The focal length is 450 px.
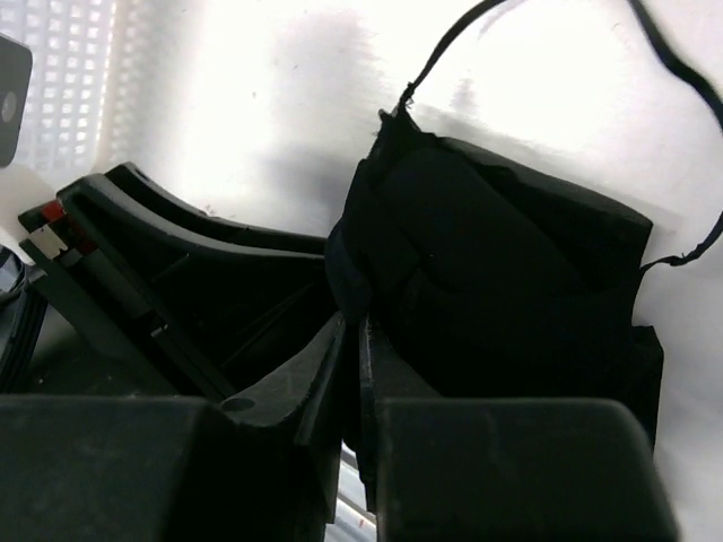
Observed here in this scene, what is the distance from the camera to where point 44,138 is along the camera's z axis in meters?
0.299

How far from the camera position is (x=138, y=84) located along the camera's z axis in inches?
12.29

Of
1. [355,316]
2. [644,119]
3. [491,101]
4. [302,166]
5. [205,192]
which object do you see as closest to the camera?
[355,316]

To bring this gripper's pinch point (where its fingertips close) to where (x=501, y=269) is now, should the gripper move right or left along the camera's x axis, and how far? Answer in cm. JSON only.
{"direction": "right", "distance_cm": 5.6}

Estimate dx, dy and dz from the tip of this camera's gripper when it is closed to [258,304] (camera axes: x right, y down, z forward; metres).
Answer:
(-0.038, -0.005, 0.020)

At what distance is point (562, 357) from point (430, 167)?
91mm

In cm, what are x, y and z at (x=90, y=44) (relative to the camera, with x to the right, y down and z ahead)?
(-18.9, -15.2, 29.7)

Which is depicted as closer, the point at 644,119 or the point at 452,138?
the point at 644,119

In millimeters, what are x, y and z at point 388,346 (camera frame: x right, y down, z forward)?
(4, 19, 112)

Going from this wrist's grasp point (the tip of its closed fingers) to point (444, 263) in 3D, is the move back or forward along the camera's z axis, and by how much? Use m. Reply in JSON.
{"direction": "forward", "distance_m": 0.024}

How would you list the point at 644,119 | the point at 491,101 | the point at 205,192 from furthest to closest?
1. the point at 205,192
2. the point at 491,101
3. the point at 644,119

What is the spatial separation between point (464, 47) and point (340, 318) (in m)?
0.138

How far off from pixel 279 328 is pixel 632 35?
174 mm

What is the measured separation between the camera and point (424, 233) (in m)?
0.176

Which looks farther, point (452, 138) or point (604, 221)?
point (452, 138)

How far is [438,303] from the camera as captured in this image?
0.554 feet

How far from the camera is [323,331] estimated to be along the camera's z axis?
0.125 metres

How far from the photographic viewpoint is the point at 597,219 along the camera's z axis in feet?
0.562

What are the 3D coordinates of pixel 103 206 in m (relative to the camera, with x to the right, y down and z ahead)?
(-0.083, -0.019, 0.136)

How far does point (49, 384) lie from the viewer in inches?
5.98

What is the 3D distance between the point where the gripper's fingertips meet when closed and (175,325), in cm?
6.1

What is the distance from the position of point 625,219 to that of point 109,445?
0.182 m

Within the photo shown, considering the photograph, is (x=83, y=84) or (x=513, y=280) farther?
(x=83, y=84)

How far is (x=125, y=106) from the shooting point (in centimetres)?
32.4

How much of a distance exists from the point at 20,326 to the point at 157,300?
5.0 cm

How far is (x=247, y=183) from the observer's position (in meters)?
0.277

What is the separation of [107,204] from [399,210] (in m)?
0.103
